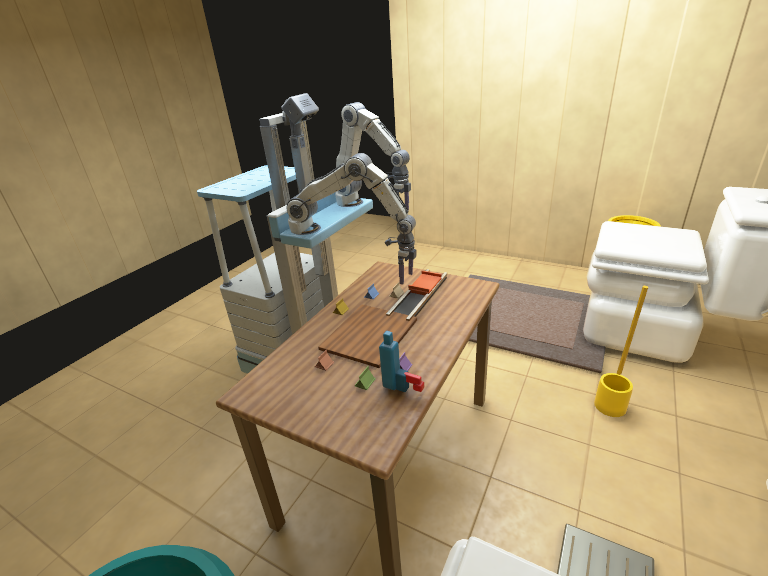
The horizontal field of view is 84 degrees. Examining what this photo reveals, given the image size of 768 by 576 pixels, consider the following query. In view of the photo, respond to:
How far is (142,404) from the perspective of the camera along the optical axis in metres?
2.436

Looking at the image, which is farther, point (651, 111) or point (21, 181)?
point (21, 181)

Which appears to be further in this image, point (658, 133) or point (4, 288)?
point (4, 288)

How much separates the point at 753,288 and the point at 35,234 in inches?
182.54

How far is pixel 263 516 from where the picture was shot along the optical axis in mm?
1797

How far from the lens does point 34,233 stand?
10.698ft

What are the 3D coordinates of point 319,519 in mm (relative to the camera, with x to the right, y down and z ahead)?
(-268, 961, 1769)

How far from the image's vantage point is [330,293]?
8.052 feet

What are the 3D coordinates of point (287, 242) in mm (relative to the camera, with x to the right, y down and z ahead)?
(-421, -198, 1859)

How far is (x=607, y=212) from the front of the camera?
3204mm

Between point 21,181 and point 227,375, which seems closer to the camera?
point 227,375

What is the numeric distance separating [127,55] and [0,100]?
3.484ft

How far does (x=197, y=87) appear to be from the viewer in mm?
4239

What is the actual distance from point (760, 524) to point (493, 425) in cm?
104.7

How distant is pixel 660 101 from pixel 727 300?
4.604 feet

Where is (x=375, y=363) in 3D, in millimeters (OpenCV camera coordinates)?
(-29, 261, 1474)

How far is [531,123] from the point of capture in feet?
10.385

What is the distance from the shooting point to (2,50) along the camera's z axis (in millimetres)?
2906

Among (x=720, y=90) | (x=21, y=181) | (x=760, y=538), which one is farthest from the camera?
(x=21, y=181)

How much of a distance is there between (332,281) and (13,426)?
1.929 meters

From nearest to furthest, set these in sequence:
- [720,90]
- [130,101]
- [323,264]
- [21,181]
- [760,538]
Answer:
[760,538] < [323,264] < [720,90] < [21,181] < [130,101]

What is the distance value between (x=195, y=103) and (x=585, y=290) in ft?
13.141

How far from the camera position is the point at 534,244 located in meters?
3.589
